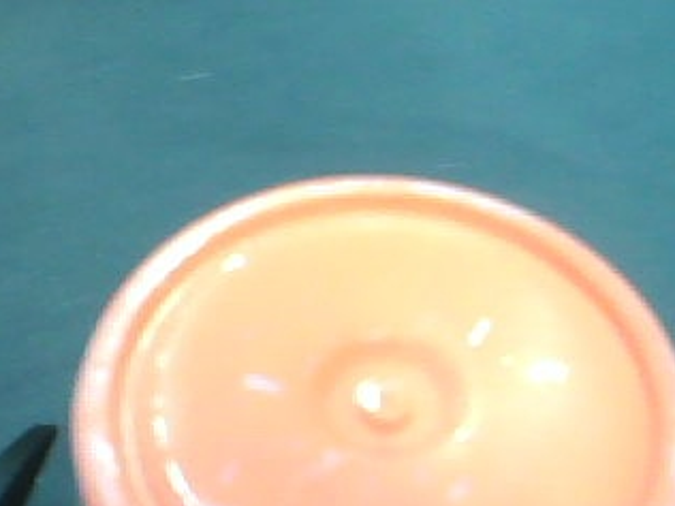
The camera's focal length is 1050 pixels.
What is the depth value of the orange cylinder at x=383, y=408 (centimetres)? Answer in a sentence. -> The depth of the orange cylinder at x=383, y=408 is 8.5 centimeters.
